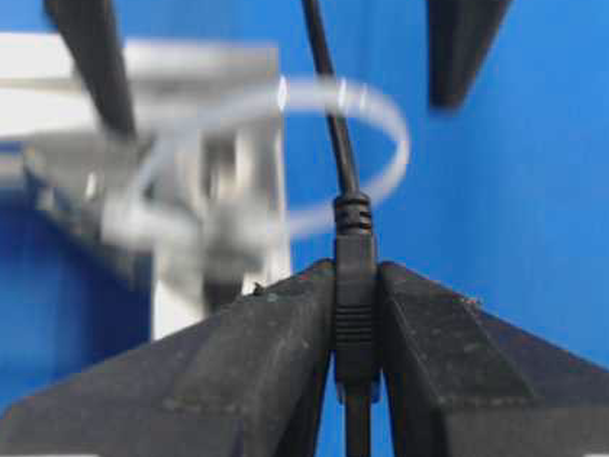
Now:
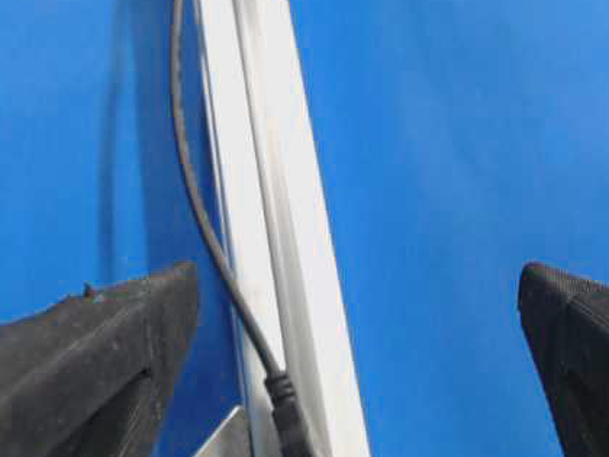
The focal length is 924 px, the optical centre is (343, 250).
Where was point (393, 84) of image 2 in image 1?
out of view
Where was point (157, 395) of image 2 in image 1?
on the gripper
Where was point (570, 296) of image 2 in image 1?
on the gripper
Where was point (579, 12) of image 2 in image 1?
out of view
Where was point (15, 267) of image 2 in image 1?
out of view
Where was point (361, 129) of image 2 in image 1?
out of view
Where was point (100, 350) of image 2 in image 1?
on the gripper
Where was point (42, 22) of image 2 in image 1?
out of view
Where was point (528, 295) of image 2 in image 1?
on the gripper
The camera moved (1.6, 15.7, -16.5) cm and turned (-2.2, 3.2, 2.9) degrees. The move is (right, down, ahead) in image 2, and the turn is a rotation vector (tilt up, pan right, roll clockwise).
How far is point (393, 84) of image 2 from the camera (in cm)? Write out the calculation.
Same point in image 1: out of view, so can't triangulate
Depth ≈ 34.7 cm
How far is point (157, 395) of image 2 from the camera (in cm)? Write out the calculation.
Same point in image 1: it moves with the camera, so can't triangulate
Depth ≈ 13.8 cm
